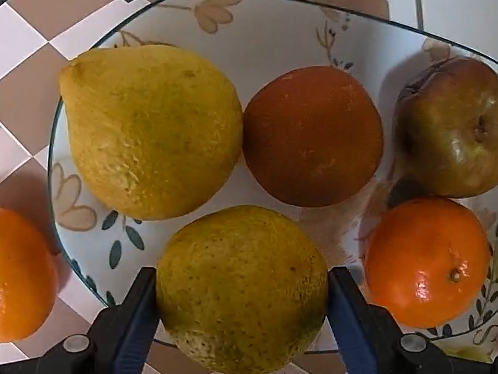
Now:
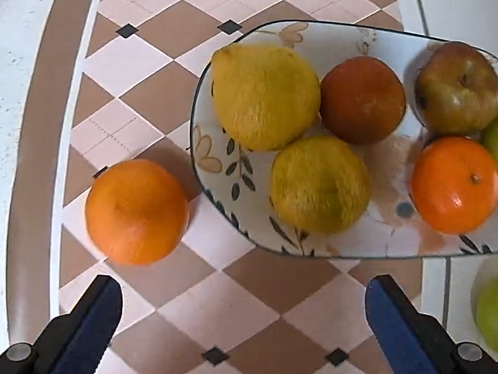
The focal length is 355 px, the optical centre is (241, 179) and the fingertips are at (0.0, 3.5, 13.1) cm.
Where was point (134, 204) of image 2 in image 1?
out of view
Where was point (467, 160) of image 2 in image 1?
[452, 247]
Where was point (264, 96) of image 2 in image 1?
[137, 153]
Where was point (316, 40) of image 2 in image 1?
[254, 21]
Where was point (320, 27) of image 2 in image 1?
[262, 2]
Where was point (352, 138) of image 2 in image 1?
[291, 199]
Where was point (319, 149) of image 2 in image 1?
[231, 239]
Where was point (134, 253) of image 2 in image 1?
out of view
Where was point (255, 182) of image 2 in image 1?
[145, 238]
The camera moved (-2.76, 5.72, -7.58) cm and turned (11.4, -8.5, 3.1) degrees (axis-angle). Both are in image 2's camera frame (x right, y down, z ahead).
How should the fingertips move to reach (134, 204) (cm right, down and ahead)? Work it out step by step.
Match in image 1: out of view, so can't triangulate
Estimated depth ≈ 19.0 cm
Right of the camera ≈ -5.9 cm
Down from the camera ≈ 1.4 cm
Offset = (right, down, depth) - fingertips = (-5.9, 1.4, 19.0) - (0.0, 3.5, 13.1) = (-5.9, -2.1, 5.9) cm
Between the fingers? no
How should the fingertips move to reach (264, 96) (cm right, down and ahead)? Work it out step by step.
Match in image 1: (137, 153)
Lens distortion: small
Without the rotation = (137, 153) rotated by (-11.4, 8.5, -3.1) degrees = (193, 228)
Shift in y = 228 - 96 = 132 px
Pixels from centre = 228 - 179 = 49 px
Depth = (focal length · move down - pixels from centre · move ahead) / shift = (355 · 5.72 - 49 · (-7.58)) / 132 = (2030.6 - (-371.42)) / 132 = 2402.02 / 132 = 18.2 cm
Right of the camera = (x - centre x) · depth / focal length = (264 - 241) · 18.2 / 355 = 1.2 cm
Down from the camera = (y - centre y) · depth / focal length = (96 - 179) · 18.2 / 355 = -4.3 cm
Offset = (right, down, depth) - fingertips = (1.2, -4.3, 18.2) - (0.0, 3.5, 13.1) = (1.2, -7.8, 5.1) cm
Between the fingers? no
